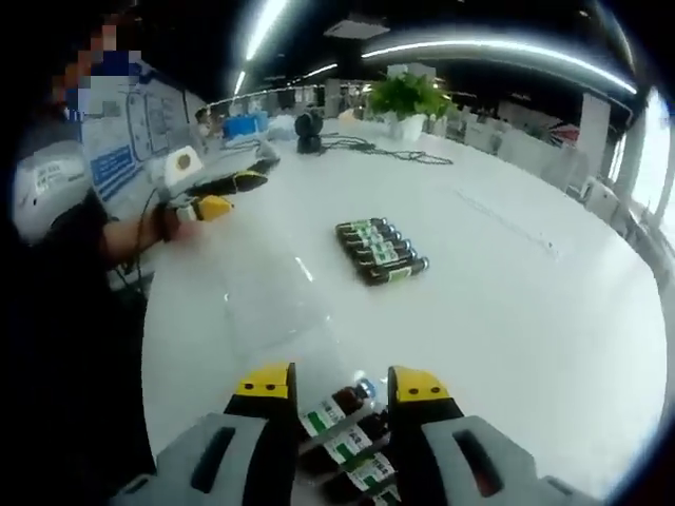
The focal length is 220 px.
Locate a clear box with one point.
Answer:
[280, 307]

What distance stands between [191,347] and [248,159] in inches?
27.57

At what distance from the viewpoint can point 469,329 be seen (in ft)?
0.59

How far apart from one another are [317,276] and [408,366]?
13.0 cm

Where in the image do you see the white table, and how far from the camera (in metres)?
[506,307], 0.193 metres

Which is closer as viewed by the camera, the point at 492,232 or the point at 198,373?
the point at 198,373

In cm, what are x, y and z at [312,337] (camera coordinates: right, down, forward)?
(-3.1, 6.5, 18.1)

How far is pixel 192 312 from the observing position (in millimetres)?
196

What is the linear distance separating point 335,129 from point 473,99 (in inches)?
173.12

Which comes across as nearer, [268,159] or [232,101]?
[268,159]

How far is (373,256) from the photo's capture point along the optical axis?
236 mm

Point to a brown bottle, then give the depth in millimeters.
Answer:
(334, 411), 116 millimeters

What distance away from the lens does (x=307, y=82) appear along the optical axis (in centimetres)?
441.0

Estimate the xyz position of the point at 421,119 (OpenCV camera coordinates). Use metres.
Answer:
(0.313, -0.614, 0.796)

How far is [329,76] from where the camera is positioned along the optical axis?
171.40 inches

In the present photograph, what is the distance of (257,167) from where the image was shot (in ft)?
1.78

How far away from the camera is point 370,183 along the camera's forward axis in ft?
1.42

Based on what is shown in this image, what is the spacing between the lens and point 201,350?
0.16 m

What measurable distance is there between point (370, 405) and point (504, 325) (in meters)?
0.15
